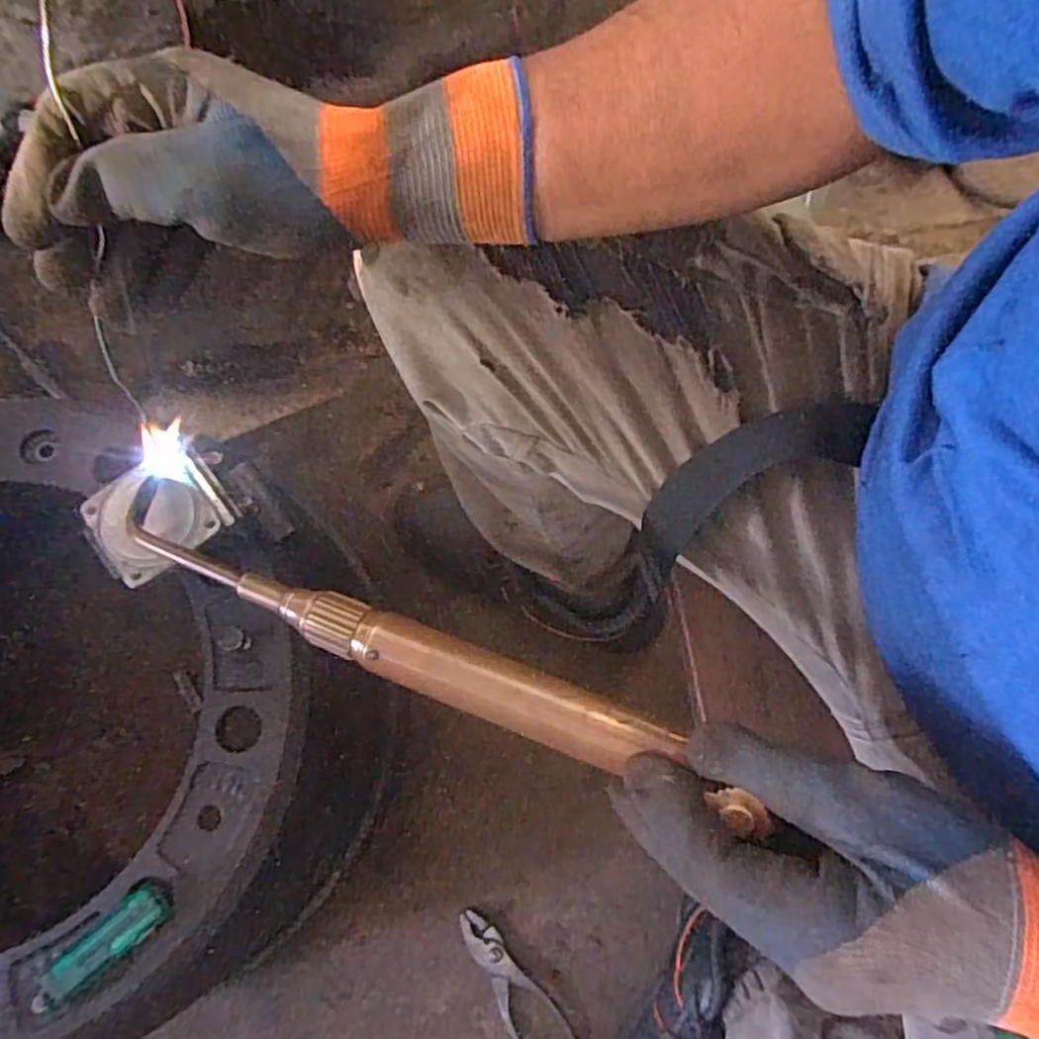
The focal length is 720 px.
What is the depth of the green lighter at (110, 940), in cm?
38.9
